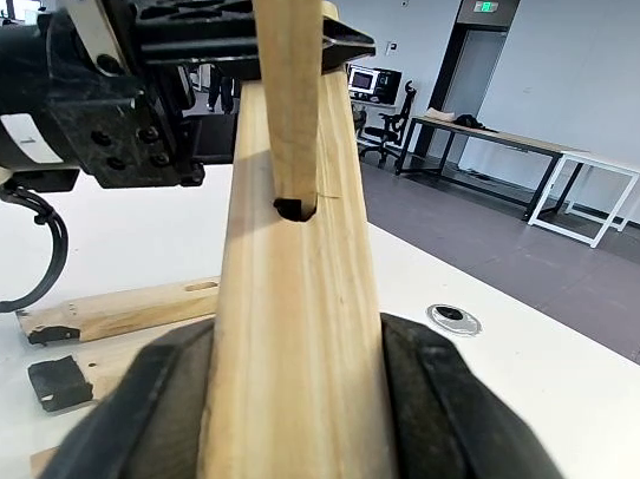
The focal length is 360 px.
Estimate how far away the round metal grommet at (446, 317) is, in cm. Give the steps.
Physical span: about 6.0 cm
Edge pixels: (426, 311), (481, 329)
Span in the image = sqrt((481 - 426)^2 + (329 - 311)^2) = 58 px
Distance = focal length * physical span / span in the image = 360 * 6.0 / 58 = 37.2 cm
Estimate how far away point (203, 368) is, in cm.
8.0
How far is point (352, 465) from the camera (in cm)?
7.2
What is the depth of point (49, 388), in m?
0.221
